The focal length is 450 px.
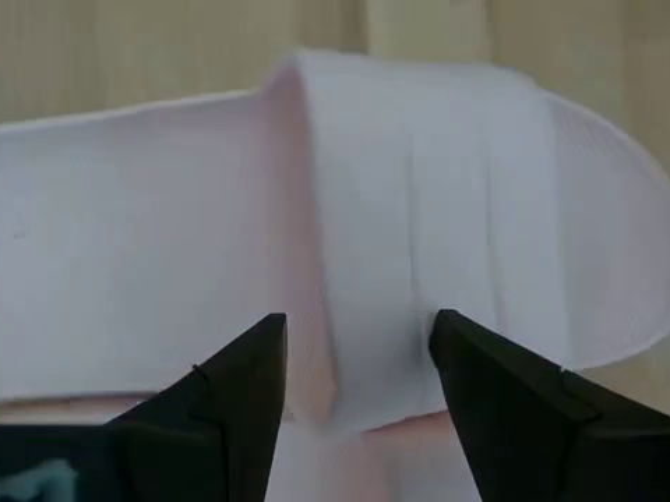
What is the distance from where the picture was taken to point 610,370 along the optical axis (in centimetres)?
17.6

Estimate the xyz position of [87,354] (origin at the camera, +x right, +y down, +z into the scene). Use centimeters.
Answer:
(-7.8, 3.3, 13.7)

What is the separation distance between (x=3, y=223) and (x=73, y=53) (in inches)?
2.33

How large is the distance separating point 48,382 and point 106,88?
3.78 inches

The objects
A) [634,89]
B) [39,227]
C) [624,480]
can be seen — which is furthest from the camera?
[634,89]

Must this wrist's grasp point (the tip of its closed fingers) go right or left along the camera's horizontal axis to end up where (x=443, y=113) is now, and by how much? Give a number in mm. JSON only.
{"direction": "right", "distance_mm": 23}

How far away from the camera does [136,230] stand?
0.137 metres

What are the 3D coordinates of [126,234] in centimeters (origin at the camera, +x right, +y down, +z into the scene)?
(-6.5, -0.5, 13.6)

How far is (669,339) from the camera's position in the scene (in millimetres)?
178

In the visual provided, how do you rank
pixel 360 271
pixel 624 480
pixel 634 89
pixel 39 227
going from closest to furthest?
pixel 624 480
pixel 360 271
pixel 39 227
pixel 634 89

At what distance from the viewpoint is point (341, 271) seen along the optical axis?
0.111m

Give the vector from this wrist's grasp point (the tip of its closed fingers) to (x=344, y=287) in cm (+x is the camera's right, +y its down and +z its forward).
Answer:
(-0.4, -1.0, 0.2)

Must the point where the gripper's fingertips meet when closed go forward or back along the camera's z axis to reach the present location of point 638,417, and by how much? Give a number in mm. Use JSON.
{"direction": "back", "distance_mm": 50}

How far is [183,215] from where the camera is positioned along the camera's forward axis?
13.8 cm

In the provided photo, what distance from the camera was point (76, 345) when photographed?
5.36 inches

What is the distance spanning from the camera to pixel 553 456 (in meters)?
0.062

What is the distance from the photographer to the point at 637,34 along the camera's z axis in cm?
17.1

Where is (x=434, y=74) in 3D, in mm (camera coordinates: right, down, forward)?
(27, -49, 125)

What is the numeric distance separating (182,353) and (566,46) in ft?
0.570

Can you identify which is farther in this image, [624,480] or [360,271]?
[360,271]

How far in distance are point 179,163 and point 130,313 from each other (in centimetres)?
4.9

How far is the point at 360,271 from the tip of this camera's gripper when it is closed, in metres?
0.014

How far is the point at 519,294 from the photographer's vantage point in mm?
131

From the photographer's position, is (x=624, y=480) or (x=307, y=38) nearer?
(x=624, y=480)

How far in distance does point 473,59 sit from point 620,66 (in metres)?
0.057
